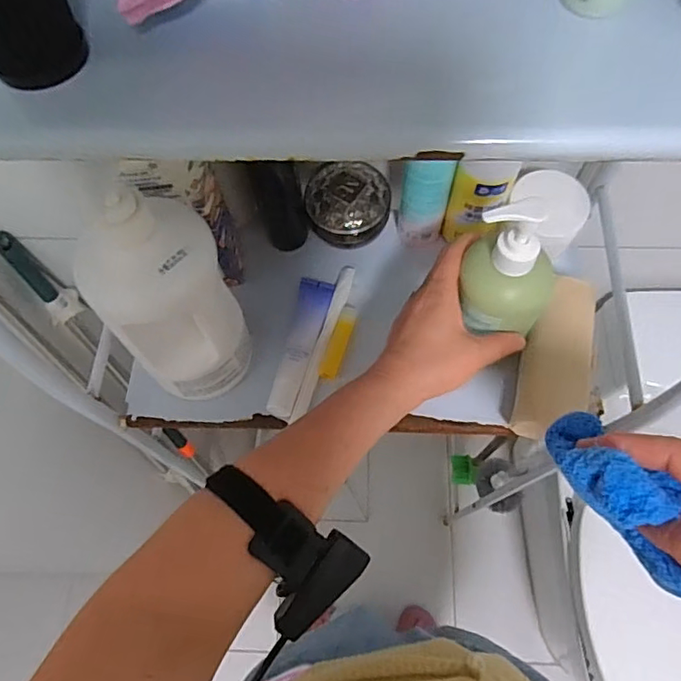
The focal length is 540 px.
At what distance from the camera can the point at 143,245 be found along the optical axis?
32.9cm

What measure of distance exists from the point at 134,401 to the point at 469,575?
1.020 meters

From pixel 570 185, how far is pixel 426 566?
1.031m

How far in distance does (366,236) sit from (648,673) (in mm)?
754

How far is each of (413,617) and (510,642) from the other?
218mm

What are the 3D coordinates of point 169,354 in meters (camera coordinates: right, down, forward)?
(-0.130, 0.011, 0.413)

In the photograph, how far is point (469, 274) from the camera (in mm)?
410

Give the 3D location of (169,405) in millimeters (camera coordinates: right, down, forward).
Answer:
(-162, 62, 514)

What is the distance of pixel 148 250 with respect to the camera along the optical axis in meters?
0.332

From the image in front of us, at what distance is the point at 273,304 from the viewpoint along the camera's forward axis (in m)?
0.539

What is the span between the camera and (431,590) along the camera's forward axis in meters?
1.258

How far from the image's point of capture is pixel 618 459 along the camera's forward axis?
0.830 ft

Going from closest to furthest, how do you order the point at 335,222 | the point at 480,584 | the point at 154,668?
the point at 154,668 → the point at 335,222 → the point at 480,584

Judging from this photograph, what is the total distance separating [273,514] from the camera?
31.8cm

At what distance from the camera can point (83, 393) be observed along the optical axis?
445mm

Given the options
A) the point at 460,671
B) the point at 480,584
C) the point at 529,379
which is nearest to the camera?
the point at 460,671

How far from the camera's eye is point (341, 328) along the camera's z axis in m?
0.518

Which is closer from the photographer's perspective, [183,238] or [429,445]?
[183,238]

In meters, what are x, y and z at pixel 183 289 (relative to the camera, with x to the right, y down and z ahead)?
(-0.105, -0.035, 0.363)

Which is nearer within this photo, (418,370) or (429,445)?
(418,370)

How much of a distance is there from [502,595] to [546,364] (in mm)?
972

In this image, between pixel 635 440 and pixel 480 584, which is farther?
pixel 480 584

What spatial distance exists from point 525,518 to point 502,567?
0.125 meters
